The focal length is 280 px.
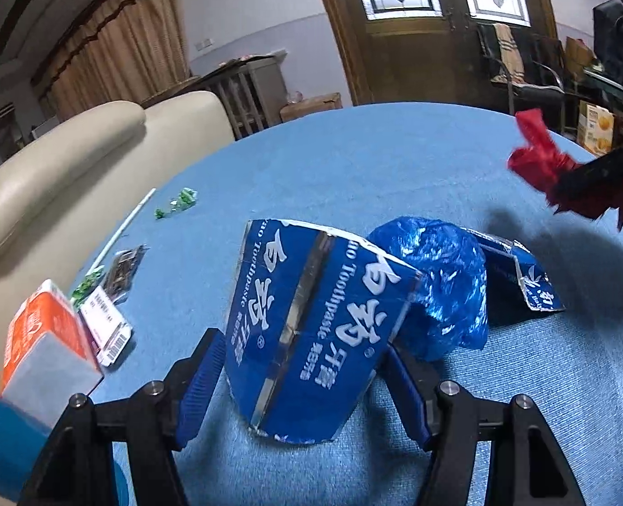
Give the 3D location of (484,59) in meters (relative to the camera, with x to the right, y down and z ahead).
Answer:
(1.489, -1.652, 1.571)

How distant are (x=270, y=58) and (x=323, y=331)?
95.46 inches

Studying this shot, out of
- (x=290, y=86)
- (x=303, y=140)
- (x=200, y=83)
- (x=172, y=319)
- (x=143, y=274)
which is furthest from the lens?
(x=290, y=86)

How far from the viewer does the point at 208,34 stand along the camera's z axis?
1.874 meters

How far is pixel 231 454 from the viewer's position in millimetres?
118

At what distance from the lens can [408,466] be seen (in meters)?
0.096

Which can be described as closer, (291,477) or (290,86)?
(291,477)

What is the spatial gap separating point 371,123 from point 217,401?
0.491 metres

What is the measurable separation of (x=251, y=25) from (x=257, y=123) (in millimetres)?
1090

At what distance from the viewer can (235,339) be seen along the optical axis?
11.2 centimetres

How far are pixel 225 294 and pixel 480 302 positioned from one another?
185 millimetres

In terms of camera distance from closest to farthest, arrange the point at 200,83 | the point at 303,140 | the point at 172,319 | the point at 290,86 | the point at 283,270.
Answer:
the point at 283,270 < the point at 172,319 < the point at 303,140 < the point at 200,83 < the point at 290,86

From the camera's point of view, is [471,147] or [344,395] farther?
[471,147]

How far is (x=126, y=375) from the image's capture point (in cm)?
17.2

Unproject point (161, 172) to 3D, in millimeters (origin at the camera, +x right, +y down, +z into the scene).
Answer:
(-345, -189, 555)

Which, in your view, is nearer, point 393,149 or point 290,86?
point 393,149

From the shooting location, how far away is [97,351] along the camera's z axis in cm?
18.0

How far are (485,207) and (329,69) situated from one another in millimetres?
2413

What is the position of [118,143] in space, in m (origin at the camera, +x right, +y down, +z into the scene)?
(-0.392, -0.231, 0.437)

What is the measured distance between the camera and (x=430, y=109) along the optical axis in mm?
476

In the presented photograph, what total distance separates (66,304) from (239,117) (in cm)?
196.0

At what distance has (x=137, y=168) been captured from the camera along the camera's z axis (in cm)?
49.4

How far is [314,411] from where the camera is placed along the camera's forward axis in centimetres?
10.1
